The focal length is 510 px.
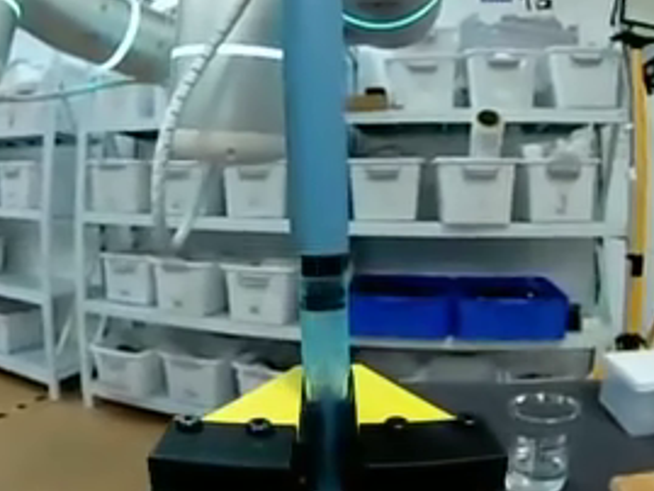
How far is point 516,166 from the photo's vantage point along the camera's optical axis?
1752 mm

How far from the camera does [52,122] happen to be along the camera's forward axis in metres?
2.191

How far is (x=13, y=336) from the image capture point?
252.7 cm

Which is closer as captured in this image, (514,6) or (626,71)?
(626,71)

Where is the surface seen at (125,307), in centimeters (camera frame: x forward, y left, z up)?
(219.0, 90.8, -29.6)

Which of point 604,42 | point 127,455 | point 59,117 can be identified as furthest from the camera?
point 59,117

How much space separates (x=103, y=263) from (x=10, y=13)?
1984 millimetres

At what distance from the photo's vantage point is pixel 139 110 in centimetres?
213.9

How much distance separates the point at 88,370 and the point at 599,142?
259.3 cm

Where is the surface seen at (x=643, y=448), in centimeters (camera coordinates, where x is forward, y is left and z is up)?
(43.9, -33.0, -22.6)

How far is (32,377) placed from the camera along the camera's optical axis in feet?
7.800

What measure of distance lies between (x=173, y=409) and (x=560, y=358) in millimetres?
1695

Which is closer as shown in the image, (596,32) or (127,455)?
(127,455)

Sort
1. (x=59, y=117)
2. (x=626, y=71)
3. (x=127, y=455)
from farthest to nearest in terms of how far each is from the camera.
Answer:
(x=59, y=117), (x=127, y=455), (x=626, y=71)

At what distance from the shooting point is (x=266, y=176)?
6.558 ft

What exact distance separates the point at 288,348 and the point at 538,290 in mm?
1118

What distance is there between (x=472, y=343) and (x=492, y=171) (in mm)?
617

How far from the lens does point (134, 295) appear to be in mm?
2239

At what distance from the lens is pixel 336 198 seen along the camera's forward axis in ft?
0.294

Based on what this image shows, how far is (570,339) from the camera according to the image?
1.723m

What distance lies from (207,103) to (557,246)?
2.218 m

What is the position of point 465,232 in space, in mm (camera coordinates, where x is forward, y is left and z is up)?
(1785, -492, 42)

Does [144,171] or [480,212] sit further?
[144,171]
